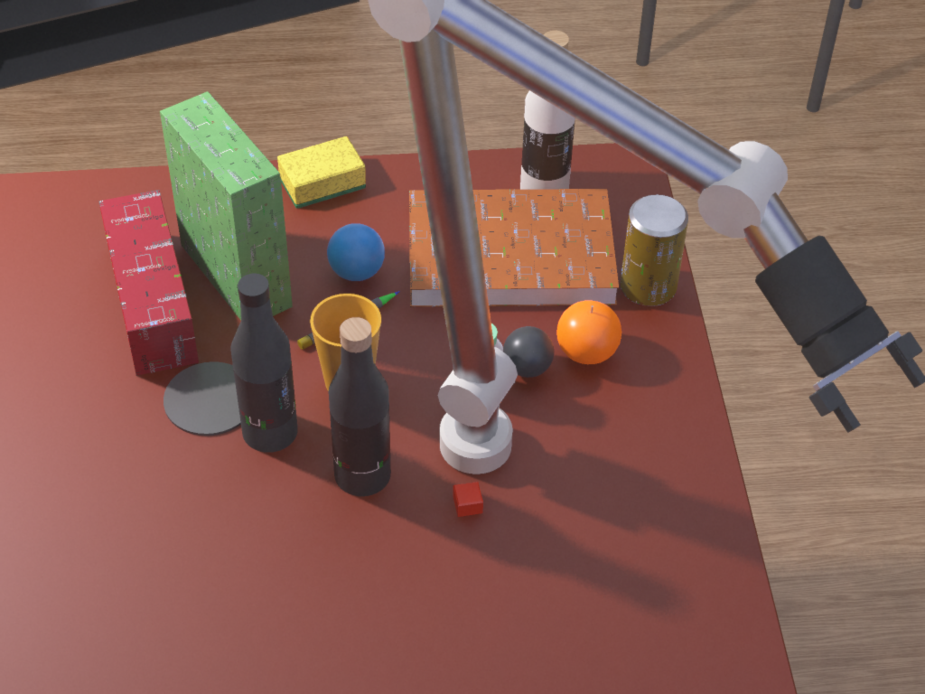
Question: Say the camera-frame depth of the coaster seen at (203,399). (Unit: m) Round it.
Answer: About 1.8 m.

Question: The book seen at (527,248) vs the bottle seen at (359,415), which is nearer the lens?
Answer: The bottle is in front.

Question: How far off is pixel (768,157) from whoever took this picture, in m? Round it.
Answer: Looks like 1.4 m.

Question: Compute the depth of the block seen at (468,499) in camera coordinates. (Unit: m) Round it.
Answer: Its depth is about 1.7 m.

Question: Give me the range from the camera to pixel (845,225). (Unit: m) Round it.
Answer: About 3.3 m.

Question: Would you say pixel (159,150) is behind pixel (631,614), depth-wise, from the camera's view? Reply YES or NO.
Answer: YES

